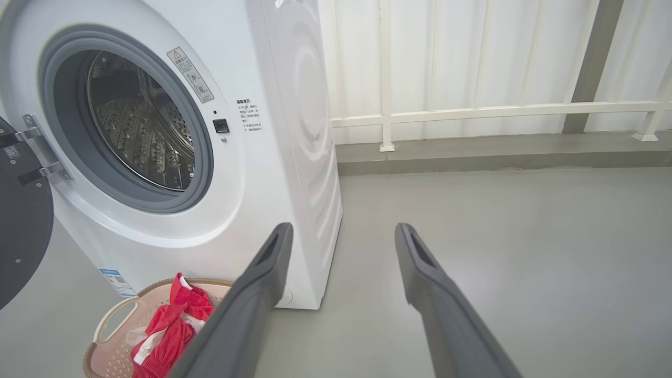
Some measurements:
estimated depth of point (x=396, y=214) (cm) = 102.2
point (x=391, y=127) vs point (x=207, y=42) farther = point (x=391, y=127)
deeper of point (x=495, y=235) and point (x=227, y=51) = point (x=495, y=235)
